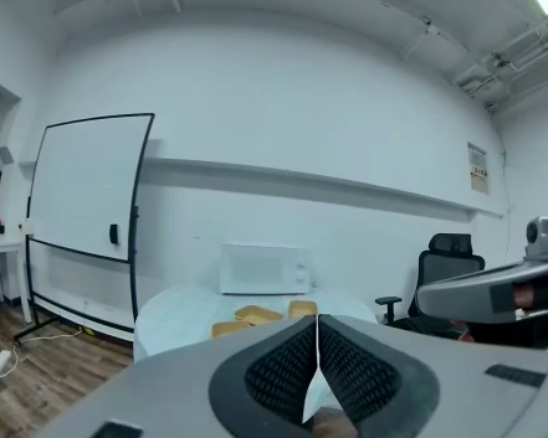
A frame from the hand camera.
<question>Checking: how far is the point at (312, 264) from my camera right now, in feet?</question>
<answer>4.4 ft</answer>
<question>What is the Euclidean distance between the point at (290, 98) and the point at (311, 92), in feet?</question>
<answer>0.6 ft</answer>
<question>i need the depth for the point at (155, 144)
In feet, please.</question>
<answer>3.9 ft</answer>
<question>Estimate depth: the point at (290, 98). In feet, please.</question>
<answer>4.1 ft</answer>
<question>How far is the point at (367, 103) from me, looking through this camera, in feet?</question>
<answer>4.2 ft</answer>
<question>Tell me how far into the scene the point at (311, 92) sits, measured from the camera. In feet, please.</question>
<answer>4.1 ft</answer>
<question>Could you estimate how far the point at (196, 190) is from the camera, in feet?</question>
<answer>4.5 ft</answer>
